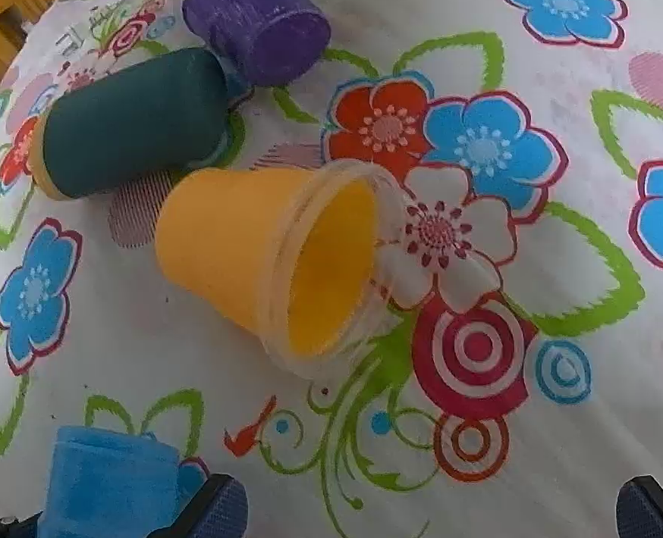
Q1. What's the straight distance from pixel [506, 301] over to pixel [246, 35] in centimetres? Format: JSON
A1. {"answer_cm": 18.3}

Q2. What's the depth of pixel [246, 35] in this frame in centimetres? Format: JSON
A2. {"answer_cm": 21.9}

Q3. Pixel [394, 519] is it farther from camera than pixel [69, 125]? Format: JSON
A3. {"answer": false}

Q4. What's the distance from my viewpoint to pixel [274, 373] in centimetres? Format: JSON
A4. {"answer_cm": 19.6}

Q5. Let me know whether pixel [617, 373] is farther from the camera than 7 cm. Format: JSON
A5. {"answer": true}

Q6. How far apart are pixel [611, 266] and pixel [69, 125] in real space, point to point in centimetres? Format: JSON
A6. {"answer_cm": 27.8}

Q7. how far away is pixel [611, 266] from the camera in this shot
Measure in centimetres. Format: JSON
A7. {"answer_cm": 17.7}

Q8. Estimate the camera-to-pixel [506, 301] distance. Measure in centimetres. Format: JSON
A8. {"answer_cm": 18.0}

